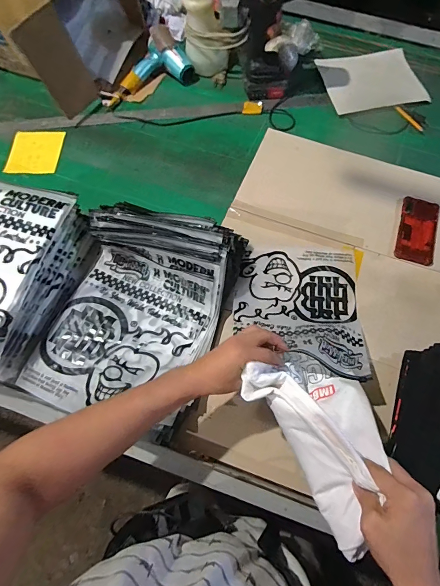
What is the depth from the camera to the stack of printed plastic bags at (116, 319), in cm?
61.4
